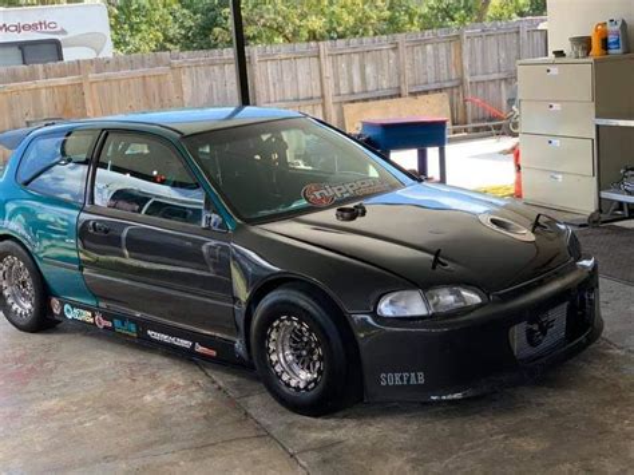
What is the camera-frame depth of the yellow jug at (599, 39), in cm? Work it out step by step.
Edges: (599, 22), (598, 57)
Actual span across the line of sight ≈ 34.2 cm
Span in pixels = sqrt((599 - 598)^2 + (57 - 22)^2) = 35 px
Focal length ≈ 870 px
Depth = focal length * actual span / span in pixels = 870 * 34.2 / 35 = 850.1 cm
